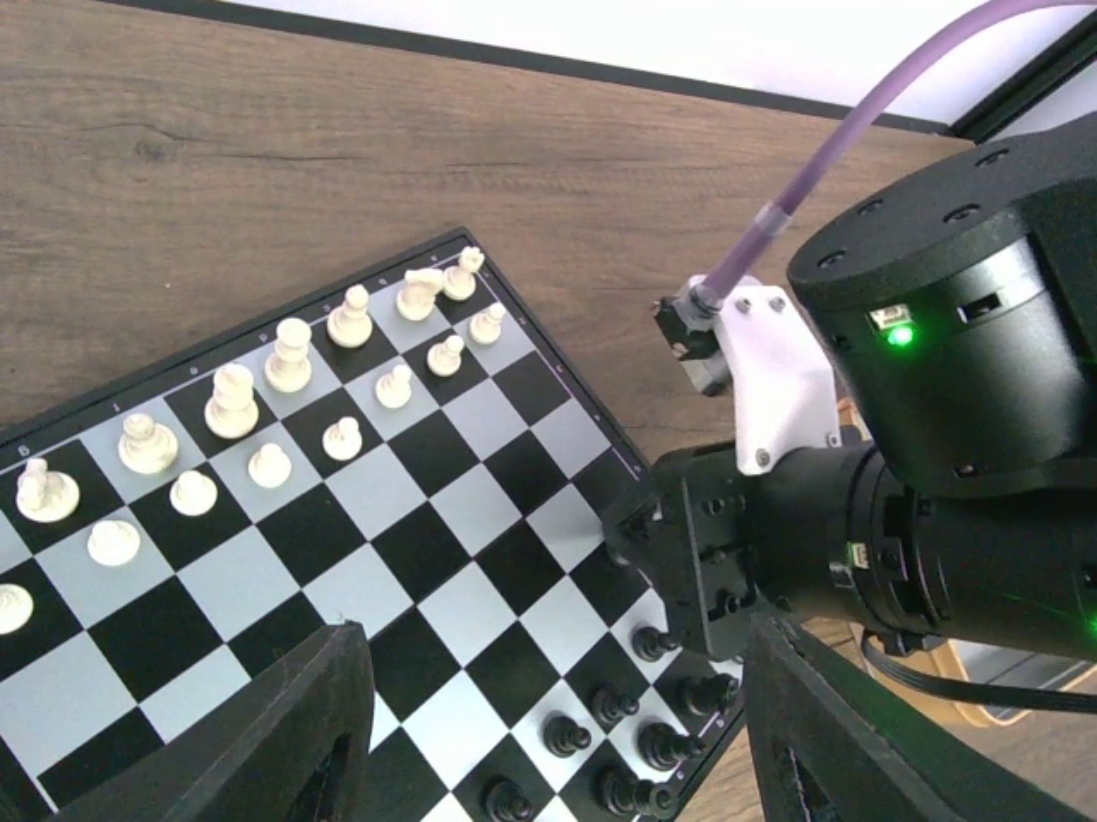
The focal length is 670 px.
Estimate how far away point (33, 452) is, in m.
0.241
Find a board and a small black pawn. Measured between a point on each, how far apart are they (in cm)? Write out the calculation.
Board: pixel (451, 540), depth ≈ 29.2 cm
Small black pawn: pixel (664, 749), depth ≈ 28.5 cm
Difference across the image ≈ 12.7 cm
Depth difference = 29.2 − 28.5 = 0.7 cm
Straight-line distance = √(difference across the image² + depth difference²) = √(12.7² + 0.7²) = 12.7 cm
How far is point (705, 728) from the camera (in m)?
0.309
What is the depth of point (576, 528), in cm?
31.9
